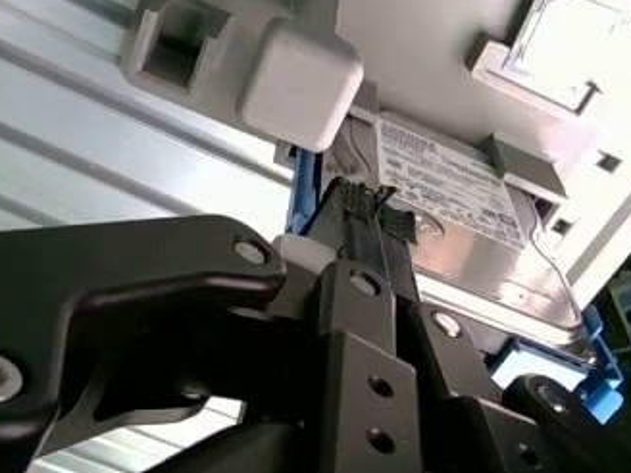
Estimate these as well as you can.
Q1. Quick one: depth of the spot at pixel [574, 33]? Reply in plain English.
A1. Maybe 324 millimeters.

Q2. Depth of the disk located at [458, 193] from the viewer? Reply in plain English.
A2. Depth: 298 millimeters.

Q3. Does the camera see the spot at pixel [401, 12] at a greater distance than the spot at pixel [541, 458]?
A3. Yes.

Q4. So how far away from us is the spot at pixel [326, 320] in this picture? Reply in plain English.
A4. 117 millimeters, roughly.

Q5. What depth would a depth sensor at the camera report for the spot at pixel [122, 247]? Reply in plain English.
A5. Its depth is about 100 millimeters.

